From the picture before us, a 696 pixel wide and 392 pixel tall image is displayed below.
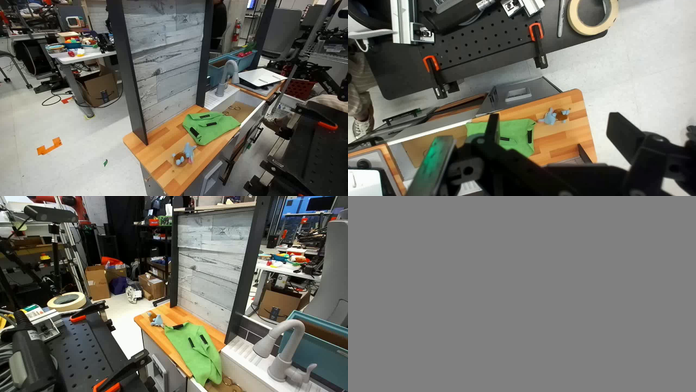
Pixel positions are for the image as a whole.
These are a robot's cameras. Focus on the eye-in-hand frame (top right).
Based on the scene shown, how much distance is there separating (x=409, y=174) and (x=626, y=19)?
1403mm

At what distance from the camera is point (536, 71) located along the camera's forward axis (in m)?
1.249

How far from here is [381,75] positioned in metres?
0.531

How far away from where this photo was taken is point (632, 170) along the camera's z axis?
0.083 m

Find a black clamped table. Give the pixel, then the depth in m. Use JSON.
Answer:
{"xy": [478, 54], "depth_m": 0.500}

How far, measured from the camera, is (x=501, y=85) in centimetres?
126.1

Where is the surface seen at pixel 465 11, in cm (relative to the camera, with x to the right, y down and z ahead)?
(-12.7, -19.6, 44.8)

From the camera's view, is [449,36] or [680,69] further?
[680,69]

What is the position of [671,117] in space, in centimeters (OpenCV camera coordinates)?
(102.5, 13.0, 137.5)

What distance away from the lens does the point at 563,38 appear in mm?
501

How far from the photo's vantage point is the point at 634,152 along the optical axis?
127 mm

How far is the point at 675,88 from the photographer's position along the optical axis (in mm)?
1327

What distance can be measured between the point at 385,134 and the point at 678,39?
5.570ft

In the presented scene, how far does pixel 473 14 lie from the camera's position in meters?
0.454

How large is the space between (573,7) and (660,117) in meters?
1.280

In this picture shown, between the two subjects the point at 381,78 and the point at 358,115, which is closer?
the point at 381,78

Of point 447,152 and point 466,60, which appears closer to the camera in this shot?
point 447,152

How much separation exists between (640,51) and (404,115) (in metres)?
1.452
